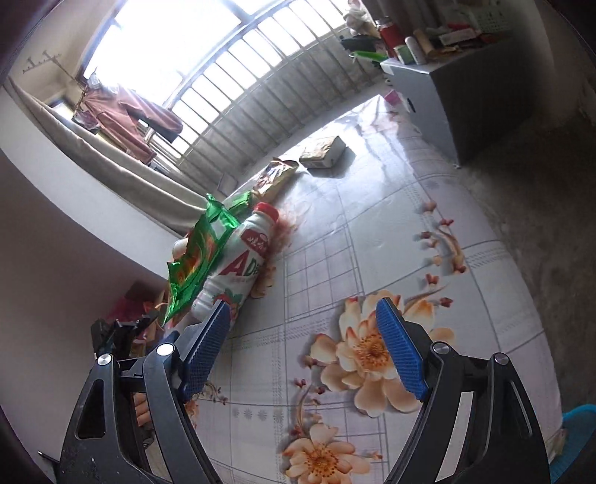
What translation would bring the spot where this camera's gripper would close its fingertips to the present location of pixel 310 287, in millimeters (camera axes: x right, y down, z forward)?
(5, 8, 108)

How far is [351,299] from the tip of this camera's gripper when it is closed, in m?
0.081

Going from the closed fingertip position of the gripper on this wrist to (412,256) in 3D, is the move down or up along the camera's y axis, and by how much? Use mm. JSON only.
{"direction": "up", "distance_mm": 27}

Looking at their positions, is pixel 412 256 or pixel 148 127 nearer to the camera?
pixel 412 256

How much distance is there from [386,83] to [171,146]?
6.678ft

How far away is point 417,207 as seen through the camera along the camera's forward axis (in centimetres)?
19.8

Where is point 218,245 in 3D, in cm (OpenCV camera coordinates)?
(-11.5, 0.0, 29.0)

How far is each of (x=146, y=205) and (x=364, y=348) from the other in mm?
1352

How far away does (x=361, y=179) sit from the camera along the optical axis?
0.271m

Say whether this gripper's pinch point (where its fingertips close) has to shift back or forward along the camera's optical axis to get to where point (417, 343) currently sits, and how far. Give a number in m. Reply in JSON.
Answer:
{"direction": "back", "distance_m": 0.055}

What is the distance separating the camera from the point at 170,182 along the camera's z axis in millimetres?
1279

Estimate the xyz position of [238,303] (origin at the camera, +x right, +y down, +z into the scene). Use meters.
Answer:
(-0.086, 0.076, 0.283)

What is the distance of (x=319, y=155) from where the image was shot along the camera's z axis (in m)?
0.330

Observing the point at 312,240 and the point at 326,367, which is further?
the point at 312,240

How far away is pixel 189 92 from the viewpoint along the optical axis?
1.457 meters

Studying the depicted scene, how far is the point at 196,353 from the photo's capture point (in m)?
0.072

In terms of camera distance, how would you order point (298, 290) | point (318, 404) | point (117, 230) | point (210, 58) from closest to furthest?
point (318, 404)
point (298, 290)
point (117, 230)
point (210, 58)

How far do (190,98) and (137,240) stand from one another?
1377 mm

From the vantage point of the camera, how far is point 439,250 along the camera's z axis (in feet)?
0.536

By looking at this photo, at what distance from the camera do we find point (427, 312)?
14.7 cm

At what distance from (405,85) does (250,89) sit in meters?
1.432

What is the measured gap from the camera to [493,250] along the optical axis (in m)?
0.139

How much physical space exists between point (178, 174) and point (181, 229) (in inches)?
44.41

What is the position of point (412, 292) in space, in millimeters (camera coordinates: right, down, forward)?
(85, 36, 164)

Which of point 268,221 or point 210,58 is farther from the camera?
point 210,58

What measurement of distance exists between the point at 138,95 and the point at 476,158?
2280 millimetres

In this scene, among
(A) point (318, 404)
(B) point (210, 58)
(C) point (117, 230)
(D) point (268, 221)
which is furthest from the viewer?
(B) point (210, 58)
